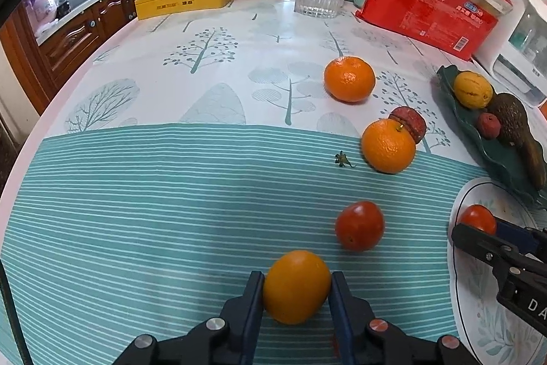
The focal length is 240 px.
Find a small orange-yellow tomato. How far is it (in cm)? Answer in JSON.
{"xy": [296, 286], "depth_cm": 10.0}
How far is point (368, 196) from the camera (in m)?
0.160
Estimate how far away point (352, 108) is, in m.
0.197
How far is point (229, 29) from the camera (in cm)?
24.6
